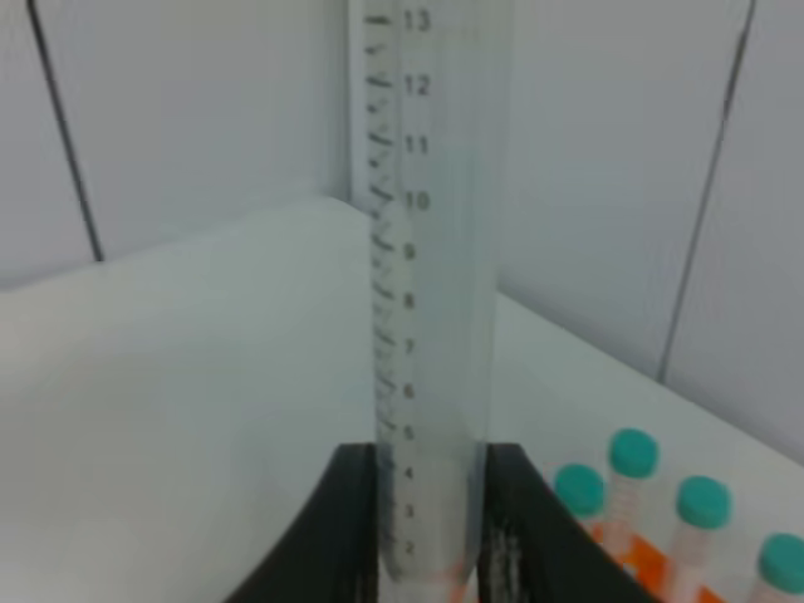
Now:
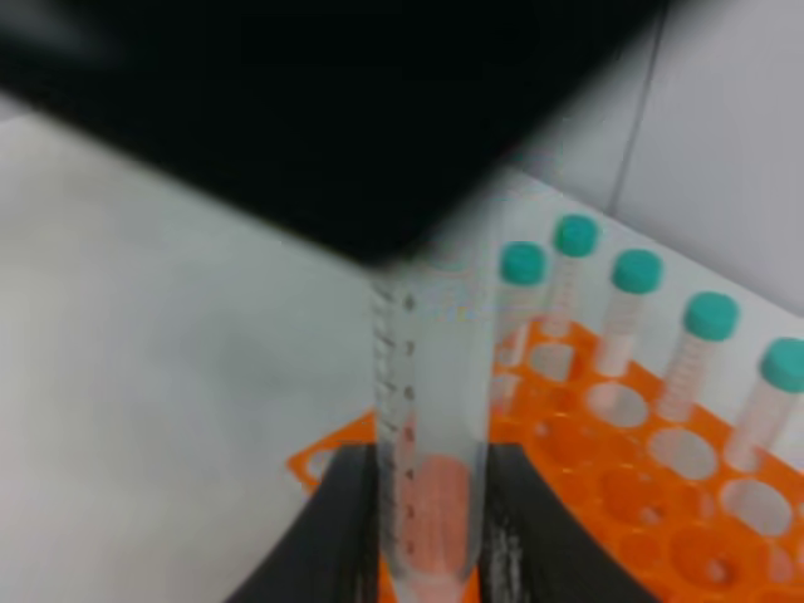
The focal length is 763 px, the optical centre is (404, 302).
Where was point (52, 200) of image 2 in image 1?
[96, 367]
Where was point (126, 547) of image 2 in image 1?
on the gripper
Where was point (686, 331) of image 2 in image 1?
[757, 573]
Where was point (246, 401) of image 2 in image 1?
out of view
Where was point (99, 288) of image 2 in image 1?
[136, 469]
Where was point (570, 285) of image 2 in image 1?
[627, 502]
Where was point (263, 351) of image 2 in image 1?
hidden
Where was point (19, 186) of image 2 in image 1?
[65, 352]
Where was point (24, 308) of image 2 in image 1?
[60, 493]
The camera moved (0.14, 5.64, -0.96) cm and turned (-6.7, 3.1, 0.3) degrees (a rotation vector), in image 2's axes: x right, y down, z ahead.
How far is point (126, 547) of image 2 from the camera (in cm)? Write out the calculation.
Match in image 1: it moves with the camera, so can't triangulate
Depth by eye ≈ 9.0 cm
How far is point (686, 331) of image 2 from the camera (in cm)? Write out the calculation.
Match in image 1: (757, 573)
Lens distortion: small
Without the rotation = (757, 573) rotated by (6.7, -3.1, -0.3) degrees = (699, 470)
Disparity in y = 470 − 331 = 139 px
Pixels from centre = 470 − 302 = 168 px
Depth = (focal length × move down − pixels from centre × move ahead) / disparity = (763 × 5.64 − 168 × (-0.96)) / 139 = (4303.32 − (-161.28)) / 139 = 4464.6 / 139 = 32.1 cm
